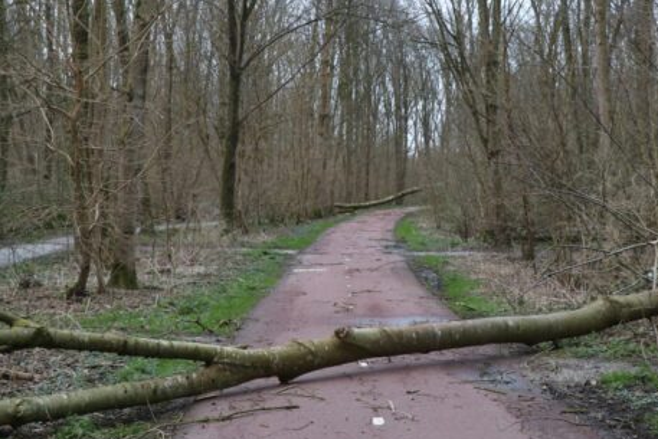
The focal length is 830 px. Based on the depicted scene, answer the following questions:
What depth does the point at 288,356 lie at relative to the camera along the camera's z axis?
7980mm

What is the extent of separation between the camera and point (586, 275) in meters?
12.3

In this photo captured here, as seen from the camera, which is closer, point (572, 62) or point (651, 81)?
point (651, 81)

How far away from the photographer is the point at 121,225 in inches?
536

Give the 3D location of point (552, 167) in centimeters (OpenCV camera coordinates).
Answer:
(396, -92, 1459)

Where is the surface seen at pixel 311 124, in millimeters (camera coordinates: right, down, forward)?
(-796, -4446, 38787)

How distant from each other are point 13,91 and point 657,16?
10537 mm

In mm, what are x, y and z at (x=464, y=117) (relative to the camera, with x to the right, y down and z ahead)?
(4130, -3117, 25133)

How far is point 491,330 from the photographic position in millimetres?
9054

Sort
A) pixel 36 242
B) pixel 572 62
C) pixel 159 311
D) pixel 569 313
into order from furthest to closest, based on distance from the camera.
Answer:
pixel 572 62
pixel 36 242
pixel 159 311
pixel 569 313

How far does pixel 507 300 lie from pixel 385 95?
50.4 meters

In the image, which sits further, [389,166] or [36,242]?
[389,166]

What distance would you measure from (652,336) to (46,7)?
380 inches

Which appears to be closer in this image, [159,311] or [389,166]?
[159,311]

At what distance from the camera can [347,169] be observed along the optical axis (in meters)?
51.2

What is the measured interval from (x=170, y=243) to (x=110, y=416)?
35.6 feet

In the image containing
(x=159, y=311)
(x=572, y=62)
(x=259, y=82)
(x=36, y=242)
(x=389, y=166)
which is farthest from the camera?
(x=389, y=166)

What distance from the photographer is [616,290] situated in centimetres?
1081

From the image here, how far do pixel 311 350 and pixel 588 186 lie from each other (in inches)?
326

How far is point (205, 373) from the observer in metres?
7.53

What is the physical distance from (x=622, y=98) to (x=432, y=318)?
21.2ft

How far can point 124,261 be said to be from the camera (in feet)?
46.1

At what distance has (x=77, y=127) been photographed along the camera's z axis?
12.0 m
